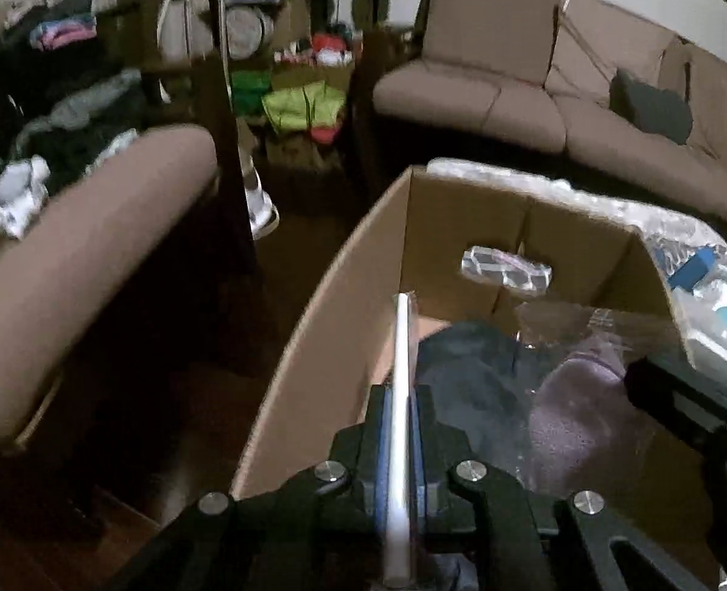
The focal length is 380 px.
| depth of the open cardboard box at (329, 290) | 173 millimeters |
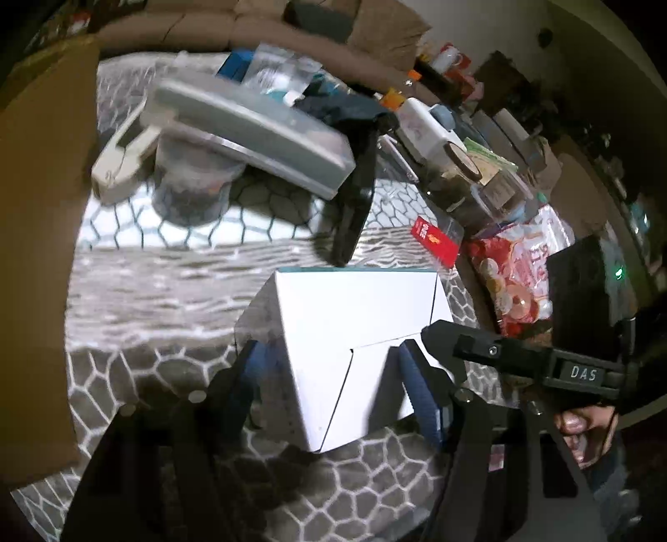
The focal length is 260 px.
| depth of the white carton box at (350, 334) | 116 millimeters |
